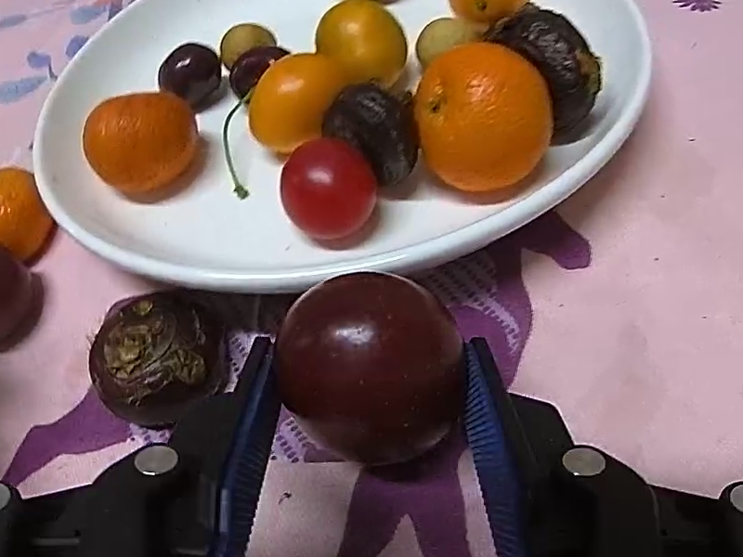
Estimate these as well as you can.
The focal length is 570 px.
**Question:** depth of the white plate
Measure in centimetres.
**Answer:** Around 19.0 centimetres

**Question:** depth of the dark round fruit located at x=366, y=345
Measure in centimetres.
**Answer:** Around 10.1 centimetres

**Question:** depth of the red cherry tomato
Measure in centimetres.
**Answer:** Around 16.3 centimetres

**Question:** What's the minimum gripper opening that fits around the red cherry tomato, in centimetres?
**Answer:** Around 2.8 centimetres

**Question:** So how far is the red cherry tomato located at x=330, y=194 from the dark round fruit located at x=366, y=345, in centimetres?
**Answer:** Around 6.9 centimetres

